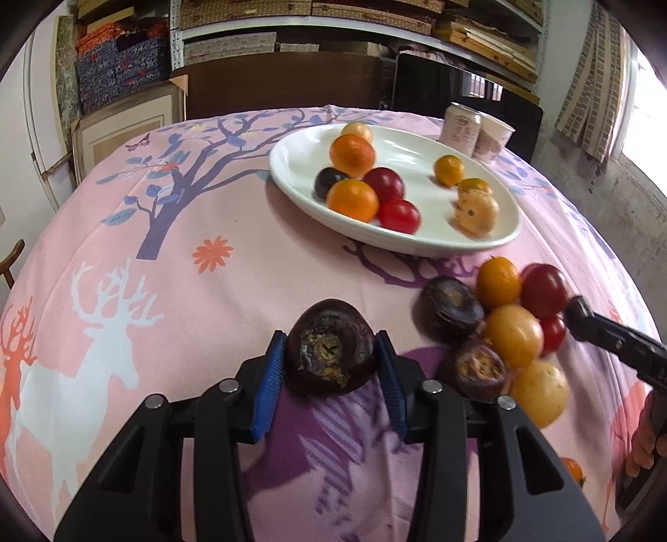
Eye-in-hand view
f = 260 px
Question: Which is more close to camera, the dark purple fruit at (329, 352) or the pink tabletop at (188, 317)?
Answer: The dark purple fruit.

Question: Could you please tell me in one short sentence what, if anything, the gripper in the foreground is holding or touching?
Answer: It is holding a dark purple, round fruit-like item between its two jaws.

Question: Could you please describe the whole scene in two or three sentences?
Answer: A table is covered with a pink cloth printed with trees and deer, and a white oval plate holding round fruit-like items sits on it. More round items in orange, red, yellow and dark purple lie in a cluster on the cloth, with a gripper in the foreground and another gripping tool at the right. Shelves with baskets and boxes, a picture frame and a curtained window are in the background.

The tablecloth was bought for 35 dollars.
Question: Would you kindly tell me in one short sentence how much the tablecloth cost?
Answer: The tablecloth cost 35 dollars.

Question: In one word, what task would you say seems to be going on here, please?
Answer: Sorting

